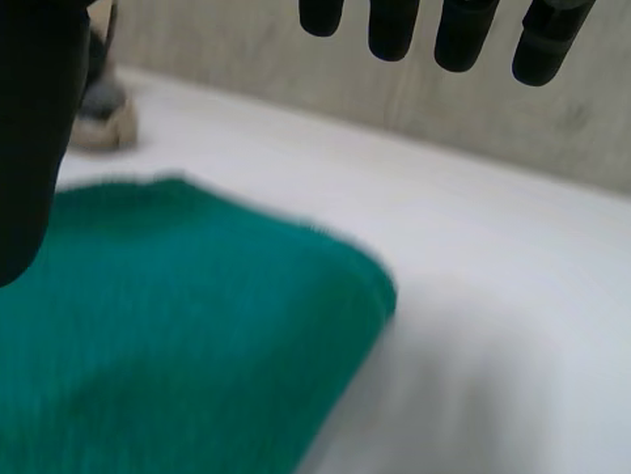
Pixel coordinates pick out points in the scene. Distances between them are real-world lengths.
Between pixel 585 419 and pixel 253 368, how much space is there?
0.490 feet

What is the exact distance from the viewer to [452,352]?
262 mm

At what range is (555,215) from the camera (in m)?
0.483

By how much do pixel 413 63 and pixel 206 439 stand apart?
22.53 inches

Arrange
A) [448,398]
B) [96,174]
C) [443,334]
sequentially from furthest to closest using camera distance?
[96,174], [443,334], [448,398]

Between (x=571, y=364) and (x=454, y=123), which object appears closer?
(x=571, y=364)

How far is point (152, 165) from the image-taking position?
452mm

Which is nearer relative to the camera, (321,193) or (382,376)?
(382,376)

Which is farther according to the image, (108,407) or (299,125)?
(299,125)

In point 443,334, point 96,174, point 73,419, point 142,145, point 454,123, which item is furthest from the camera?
point 454,123

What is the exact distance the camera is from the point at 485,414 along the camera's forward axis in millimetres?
225

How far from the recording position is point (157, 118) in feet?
1.975

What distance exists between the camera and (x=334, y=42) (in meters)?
0.694

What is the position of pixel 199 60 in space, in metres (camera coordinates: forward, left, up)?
(0.820, 0.186, 0.282)

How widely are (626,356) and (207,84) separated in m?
0.716

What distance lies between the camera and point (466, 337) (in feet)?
0.906

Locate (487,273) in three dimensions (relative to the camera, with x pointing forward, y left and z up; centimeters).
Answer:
(34.8, -11.5, -2.4)

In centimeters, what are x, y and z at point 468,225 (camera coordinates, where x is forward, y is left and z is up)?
(42.3, -12.3, 0.9)

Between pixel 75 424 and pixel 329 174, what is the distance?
1.152 feet

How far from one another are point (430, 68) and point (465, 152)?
11.2cm

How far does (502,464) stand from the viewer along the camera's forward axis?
20.2 centimetres

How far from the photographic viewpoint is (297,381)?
8.42 inches

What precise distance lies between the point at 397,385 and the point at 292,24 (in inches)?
23.85
